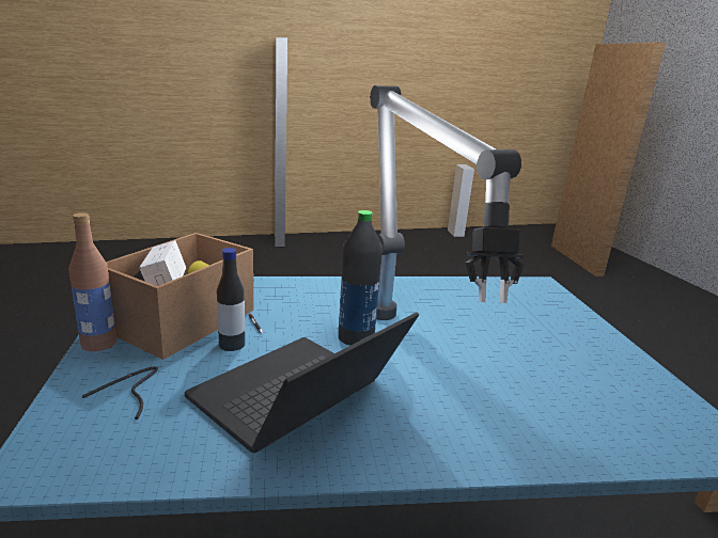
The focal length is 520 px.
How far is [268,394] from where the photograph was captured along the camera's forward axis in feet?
3.267

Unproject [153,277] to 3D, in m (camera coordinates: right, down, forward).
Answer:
(-0.451, 0.018, 1.111)

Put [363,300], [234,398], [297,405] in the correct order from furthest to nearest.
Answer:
[363,300] > [234,398] > [297,405]

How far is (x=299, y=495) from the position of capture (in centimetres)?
79.2

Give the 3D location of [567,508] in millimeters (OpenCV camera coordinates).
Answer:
(637, 736, 1644)

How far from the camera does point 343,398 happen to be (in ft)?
3.333

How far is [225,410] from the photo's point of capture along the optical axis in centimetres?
94.2

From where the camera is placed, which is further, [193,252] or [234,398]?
[193,252]

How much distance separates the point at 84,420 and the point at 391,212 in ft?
2.588

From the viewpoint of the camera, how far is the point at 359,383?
3.350ft

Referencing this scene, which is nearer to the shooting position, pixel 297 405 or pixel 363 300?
pixel 297 405

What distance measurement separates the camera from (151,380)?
1027mm

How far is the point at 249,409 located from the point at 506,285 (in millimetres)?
519

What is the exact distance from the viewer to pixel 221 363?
43.46 inches

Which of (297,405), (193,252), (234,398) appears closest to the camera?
(297,405)

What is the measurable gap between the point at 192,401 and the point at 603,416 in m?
0.787

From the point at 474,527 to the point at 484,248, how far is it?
3.318ft

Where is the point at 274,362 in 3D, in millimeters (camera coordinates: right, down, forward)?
(-182, 200, 1102)

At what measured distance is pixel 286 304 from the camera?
4.550 ft

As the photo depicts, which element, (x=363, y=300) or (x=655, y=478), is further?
(x=363, y=300)

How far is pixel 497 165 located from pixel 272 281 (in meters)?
0.806

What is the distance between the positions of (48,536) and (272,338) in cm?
88.0

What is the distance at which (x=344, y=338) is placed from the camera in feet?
3.990
